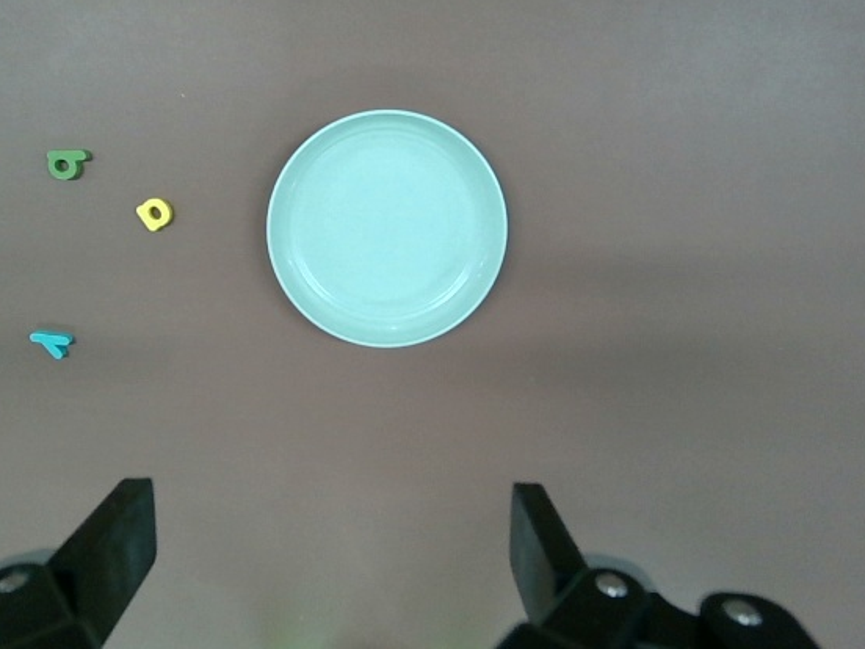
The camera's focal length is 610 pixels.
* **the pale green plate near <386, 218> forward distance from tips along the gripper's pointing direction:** 0.366m
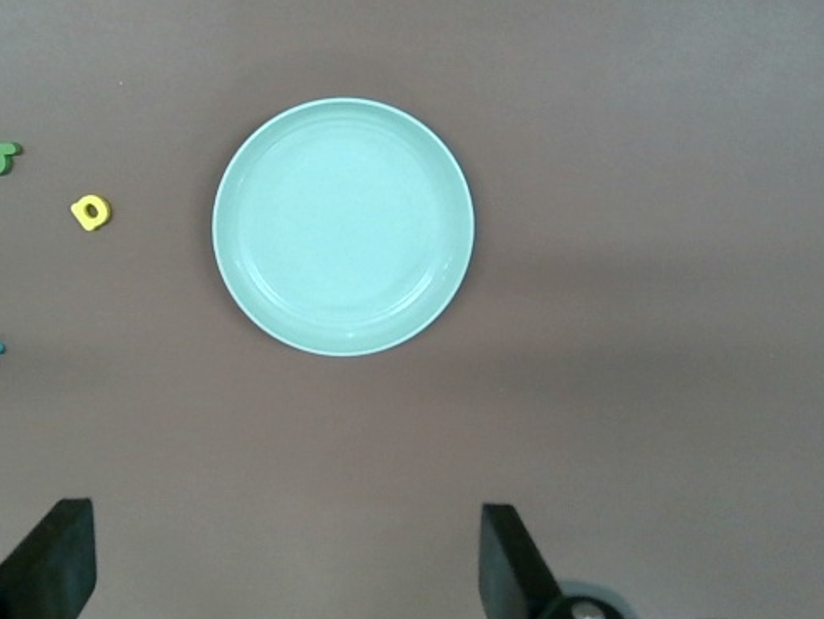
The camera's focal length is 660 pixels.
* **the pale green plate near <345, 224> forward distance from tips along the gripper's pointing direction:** 0.364m
